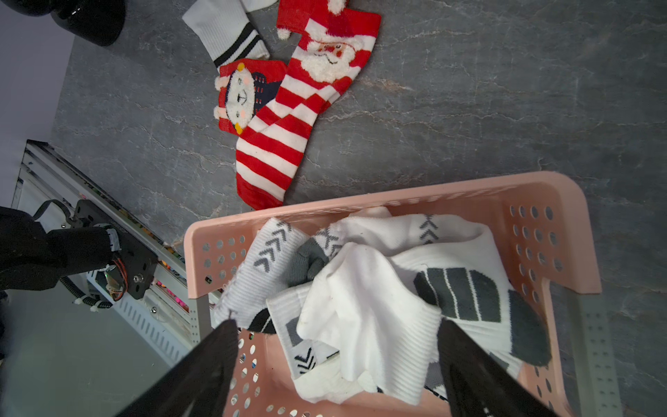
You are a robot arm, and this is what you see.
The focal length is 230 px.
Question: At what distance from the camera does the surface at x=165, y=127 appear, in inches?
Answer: 13.6 in

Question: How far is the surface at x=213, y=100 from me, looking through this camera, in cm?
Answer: 31.7 cm

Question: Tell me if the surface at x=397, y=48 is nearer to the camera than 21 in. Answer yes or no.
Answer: Yes

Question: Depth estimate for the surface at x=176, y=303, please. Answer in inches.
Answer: 13.5 in

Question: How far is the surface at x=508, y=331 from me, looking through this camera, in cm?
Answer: 15.9 cm

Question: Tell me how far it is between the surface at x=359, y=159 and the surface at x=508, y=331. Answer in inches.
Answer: 7.2 in

